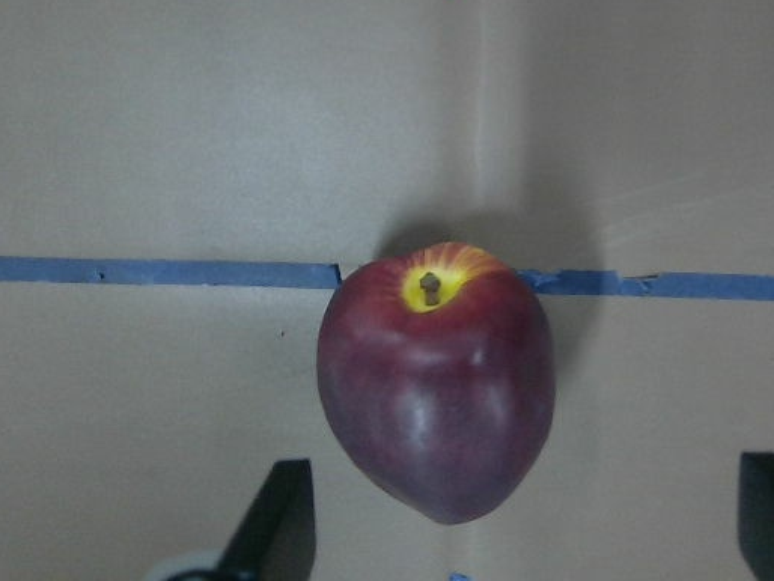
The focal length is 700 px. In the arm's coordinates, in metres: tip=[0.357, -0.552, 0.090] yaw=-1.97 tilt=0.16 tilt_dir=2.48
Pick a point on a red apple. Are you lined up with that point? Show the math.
Red apple: at (434, 355)
Spot straight below the gripper: (518, 389)
Gap right in the image ≈ -0.024 m
Gap up in the image ≈ 0.010 m
Image right, in the arm's axes = (cos(yaw), sin(yaw)) = (cos(-1.97), sin(-1.97)) = (-0.389, -0.921)
Image up, in the arm's axes = (-sin(yaw), cos(yaw)) = (0.921, -0.389)
Move = gap right × image right + gap up × image up = -0.024 × (-0.389, -0.921) + 0.010 × (0.921, -0.389) = (0.019, 0.018) m
New position = tip + move = (0.357, -0.552) + (0.019, 0.018) = (0.376, -0.534) m
Length of the move = √(0.019² + 0.018²) = 0.026 m
Lined up (within 0.02 m)? 0.026 ≥ 0.02, so no
